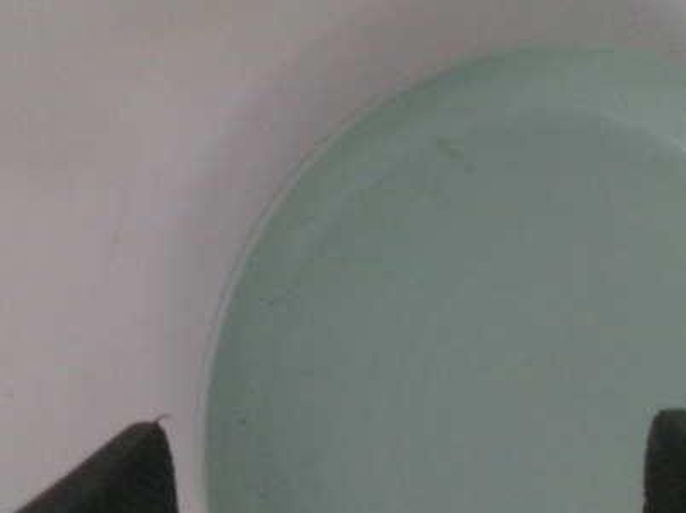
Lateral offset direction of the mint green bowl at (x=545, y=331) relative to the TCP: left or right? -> Right
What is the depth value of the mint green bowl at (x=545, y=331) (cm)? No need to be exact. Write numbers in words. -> Twenty-one centimetres
